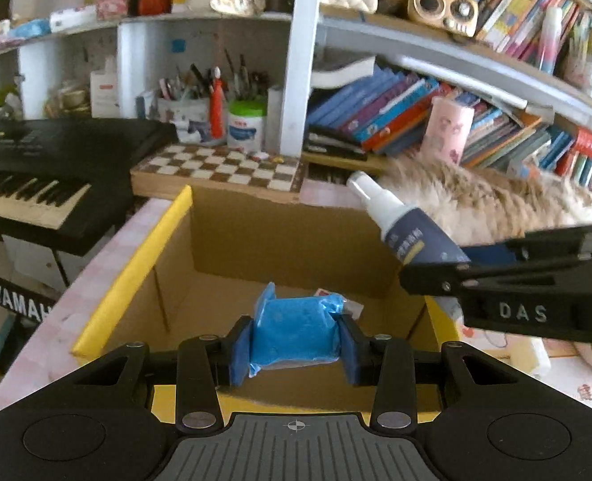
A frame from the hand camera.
[INFO] pixel of the open yellow cardboard box: (136, 277)
[INFO] pixel of the blue crinkly packet: (294, 328)
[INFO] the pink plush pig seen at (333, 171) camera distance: not in frame
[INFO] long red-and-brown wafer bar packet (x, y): not in frame
